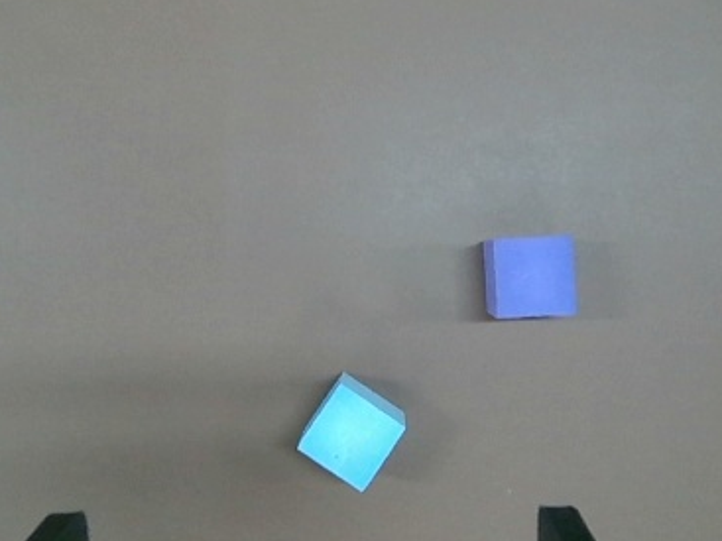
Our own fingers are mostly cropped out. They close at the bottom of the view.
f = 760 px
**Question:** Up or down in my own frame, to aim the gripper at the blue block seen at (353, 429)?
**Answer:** down

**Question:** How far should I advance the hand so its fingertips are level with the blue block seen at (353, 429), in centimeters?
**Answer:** 39.3 centimeters

